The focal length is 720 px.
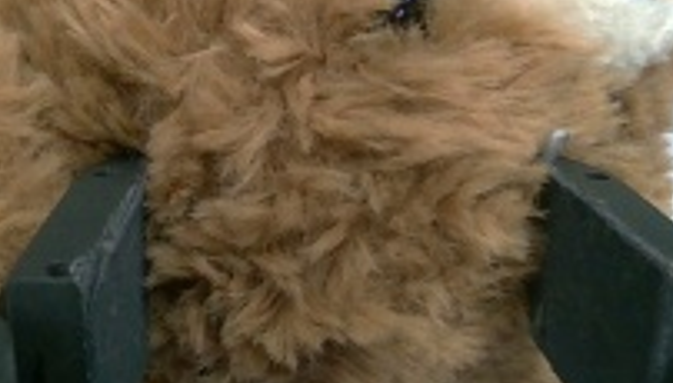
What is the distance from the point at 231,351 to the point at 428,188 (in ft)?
0.10

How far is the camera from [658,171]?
11.4 centimetres

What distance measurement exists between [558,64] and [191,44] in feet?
0.15

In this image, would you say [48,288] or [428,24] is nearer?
[48,288]

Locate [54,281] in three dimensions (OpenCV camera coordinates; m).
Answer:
(-0.026, 0.008, 0.064)

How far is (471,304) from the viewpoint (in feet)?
0.30

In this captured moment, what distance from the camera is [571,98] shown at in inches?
3.73

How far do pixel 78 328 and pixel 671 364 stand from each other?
56 millimetres

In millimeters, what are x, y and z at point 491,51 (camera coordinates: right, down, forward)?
(19, -17, 90)

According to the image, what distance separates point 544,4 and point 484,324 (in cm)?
4.1

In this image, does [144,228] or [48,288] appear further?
[144,228]

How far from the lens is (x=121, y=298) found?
3.02 inches

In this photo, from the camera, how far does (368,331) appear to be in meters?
0.09

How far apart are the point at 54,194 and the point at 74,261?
0.087ft

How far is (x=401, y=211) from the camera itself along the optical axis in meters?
0.09

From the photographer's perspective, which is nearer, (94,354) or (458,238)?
(94,354)

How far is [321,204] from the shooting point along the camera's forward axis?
8.6 centimetres

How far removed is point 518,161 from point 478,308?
0.063 ft

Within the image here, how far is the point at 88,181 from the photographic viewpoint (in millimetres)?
84

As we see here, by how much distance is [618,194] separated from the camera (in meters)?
0.09

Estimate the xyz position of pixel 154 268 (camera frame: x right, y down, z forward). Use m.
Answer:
(-0.022, 0.009, 0.088)
